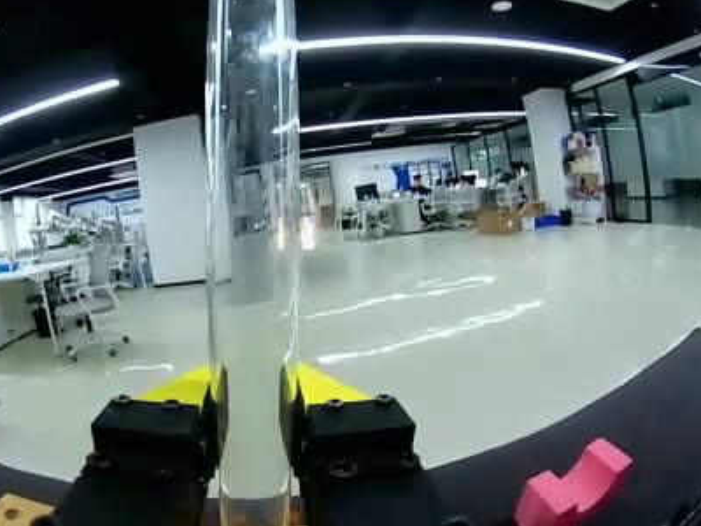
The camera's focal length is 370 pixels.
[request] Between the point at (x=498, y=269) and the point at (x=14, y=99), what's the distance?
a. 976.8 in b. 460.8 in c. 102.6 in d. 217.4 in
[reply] d
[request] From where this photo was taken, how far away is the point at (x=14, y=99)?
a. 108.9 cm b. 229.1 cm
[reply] b
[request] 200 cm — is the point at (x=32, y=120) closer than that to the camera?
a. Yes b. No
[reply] b
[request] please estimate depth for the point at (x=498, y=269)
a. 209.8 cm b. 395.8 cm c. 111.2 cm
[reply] b
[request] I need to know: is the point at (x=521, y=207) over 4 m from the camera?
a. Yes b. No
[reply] a
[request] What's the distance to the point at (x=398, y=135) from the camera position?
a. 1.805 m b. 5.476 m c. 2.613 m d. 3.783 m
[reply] b
